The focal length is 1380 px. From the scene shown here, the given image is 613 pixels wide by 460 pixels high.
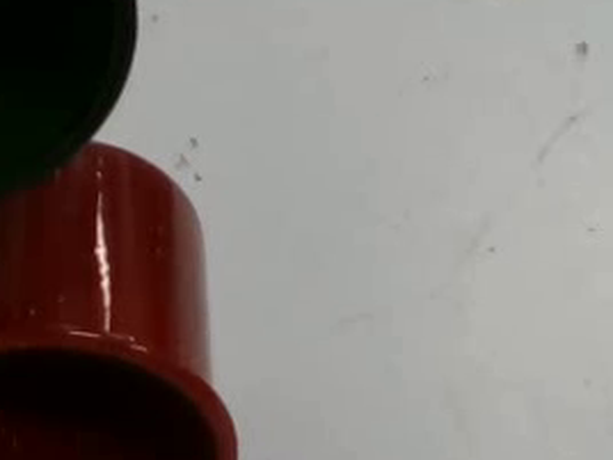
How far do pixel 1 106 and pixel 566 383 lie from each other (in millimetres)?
244

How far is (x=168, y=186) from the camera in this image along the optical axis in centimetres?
40.8

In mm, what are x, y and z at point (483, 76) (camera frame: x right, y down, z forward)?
(72, -62, 582)

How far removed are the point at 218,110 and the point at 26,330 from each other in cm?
25.6

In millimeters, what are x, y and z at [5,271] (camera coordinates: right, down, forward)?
(-79, 11, 357)

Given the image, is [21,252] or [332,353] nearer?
[21,252]

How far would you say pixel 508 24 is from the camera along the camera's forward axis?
602 millimetres

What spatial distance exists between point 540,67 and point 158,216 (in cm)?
24.0

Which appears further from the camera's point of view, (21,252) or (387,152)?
(387,152)

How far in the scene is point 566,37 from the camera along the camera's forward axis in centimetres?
59.3

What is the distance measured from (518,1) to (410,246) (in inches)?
5.70

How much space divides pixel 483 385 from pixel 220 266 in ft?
0.365

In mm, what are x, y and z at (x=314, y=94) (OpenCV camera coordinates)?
(3, -56, 584)

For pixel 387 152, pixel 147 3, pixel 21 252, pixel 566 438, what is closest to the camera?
pixel 21 252

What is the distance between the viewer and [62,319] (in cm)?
34.4

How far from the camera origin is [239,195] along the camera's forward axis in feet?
1.801

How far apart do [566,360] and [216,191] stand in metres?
0.155

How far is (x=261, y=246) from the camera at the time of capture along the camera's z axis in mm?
529

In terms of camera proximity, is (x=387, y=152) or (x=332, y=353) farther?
(x=387, y=152)

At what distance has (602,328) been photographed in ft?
1.605

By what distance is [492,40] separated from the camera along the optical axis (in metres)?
0.596

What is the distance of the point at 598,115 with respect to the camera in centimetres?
56.1

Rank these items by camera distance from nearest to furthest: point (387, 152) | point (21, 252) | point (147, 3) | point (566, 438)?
point (21, 252) → point (566, 438) → point (387, 152) → point (147, 3)
